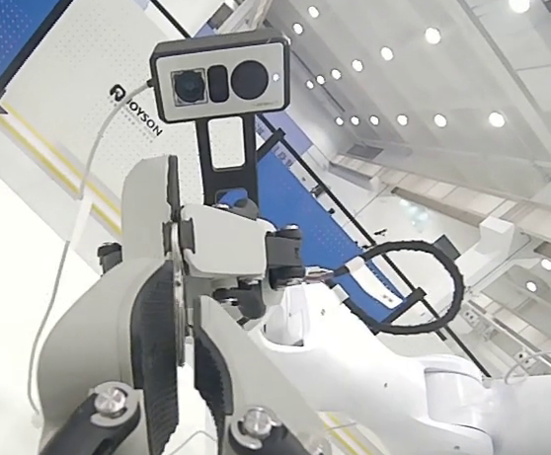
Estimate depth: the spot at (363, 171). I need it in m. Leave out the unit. 7.21
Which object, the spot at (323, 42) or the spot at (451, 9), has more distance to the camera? spot at (323, 42)
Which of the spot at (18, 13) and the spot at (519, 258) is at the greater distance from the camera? spot at (519, 258)
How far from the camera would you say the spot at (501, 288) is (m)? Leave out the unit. 6.53
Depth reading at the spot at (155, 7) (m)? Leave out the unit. 2.96
